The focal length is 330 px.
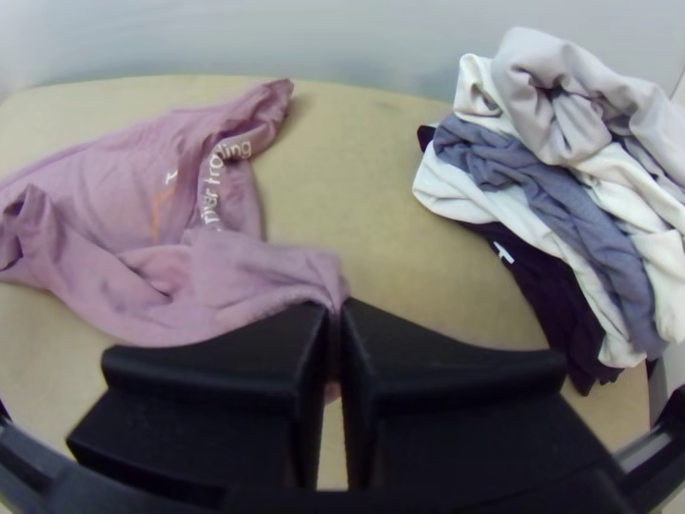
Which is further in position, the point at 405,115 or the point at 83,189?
the point at 405,115

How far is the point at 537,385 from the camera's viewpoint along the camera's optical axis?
4.1 centimetres

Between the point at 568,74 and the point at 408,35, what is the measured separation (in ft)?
1.067

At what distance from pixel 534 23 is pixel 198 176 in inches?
19.55

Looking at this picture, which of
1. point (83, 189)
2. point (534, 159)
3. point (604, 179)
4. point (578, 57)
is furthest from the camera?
point (83, 189)

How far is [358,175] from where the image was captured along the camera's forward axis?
12.50 inches

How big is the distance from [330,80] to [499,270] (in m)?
0.370

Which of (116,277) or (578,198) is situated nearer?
(578,198)

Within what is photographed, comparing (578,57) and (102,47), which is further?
(102,47)

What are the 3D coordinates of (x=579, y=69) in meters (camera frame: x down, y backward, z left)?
(-0.102, -0.126, -0.138)

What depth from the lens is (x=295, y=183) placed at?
306mm

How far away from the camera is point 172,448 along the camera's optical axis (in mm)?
31

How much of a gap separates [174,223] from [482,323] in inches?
11.04

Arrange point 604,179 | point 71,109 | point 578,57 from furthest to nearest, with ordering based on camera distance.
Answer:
point 71,109 → point 604,179 → point 578,57

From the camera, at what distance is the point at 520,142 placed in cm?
20.2

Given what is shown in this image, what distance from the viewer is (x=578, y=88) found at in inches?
5.31

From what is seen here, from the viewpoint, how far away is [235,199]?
0.282 meters

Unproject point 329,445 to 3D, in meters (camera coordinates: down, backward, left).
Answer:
(0.126, -0.191, 0.008)

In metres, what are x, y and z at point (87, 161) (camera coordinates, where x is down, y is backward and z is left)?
(-0.108, -0.302, 0.319)

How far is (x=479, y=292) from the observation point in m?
0.260

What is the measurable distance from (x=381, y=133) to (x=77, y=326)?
37.3 cm

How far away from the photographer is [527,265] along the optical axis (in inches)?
9.77

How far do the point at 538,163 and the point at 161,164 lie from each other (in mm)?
357
